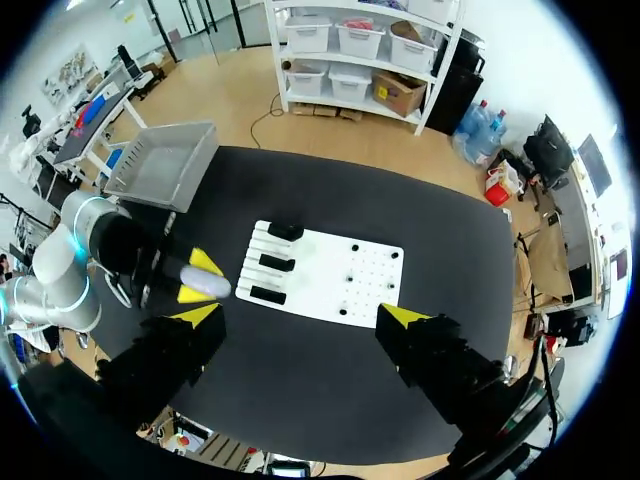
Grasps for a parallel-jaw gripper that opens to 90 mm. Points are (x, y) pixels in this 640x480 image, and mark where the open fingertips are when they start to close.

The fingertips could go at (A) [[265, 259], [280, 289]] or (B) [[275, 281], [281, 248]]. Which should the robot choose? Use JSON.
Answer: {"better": "B", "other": "finger_hits_object"}

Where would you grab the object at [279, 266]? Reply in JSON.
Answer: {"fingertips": [[275, 275], [281, 254]]}

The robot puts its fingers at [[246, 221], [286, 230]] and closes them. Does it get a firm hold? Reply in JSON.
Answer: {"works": false, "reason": "finger_hits_object"}

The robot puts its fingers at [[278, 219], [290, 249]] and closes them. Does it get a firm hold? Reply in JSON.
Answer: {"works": true}

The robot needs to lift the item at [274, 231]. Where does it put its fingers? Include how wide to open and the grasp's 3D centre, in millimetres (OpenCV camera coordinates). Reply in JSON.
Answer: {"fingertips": [[283, 246], [289, 223]], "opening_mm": 47, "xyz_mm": [-39, 3, 394]}

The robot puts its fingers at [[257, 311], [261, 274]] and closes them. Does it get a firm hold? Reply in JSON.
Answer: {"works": true}

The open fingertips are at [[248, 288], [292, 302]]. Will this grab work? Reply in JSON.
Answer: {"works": true}

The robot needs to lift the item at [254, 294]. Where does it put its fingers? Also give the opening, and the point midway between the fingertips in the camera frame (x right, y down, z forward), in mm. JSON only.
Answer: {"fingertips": [[267, 307], [273, 284]], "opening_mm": 41, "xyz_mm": [-65, 110, 355]}

